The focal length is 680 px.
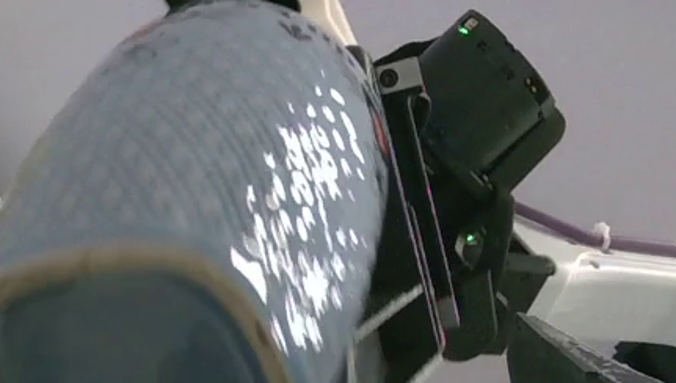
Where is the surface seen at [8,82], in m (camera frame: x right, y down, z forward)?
(-0.318, -0.104, 0.648)

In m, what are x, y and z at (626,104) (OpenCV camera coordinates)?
(0.316, -0.094, 0.759)

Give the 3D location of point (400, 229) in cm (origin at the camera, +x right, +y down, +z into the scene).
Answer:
(1.9, 1.2, 20.8)

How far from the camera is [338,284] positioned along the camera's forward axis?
0.297 feet

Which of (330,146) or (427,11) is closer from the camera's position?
(330,146)

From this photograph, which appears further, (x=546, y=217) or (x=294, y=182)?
(x=546, y=217)

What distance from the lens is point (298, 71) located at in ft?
0.350

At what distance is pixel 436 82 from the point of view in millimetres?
282

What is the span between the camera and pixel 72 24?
640mm

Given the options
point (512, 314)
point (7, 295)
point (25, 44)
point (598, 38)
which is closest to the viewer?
point (7, 295)

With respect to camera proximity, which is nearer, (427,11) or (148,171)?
(148,171)

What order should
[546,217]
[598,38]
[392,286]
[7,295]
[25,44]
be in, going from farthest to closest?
[598,38] > [25,44] > [546,217] > [392,286] > [7,295]

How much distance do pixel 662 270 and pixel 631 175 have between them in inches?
17.20

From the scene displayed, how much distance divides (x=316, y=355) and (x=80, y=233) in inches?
1.21

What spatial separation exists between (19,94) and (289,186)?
0.649m

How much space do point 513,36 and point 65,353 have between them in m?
0.696

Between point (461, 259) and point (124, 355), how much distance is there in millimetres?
248

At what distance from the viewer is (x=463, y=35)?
0.285m

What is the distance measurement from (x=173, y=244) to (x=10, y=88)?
662mm

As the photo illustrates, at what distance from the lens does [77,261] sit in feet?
0.229

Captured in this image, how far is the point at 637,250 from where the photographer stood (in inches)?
16.08

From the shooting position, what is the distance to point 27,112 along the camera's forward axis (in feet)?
2.168

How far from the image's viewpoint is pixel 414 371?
0.211 meters
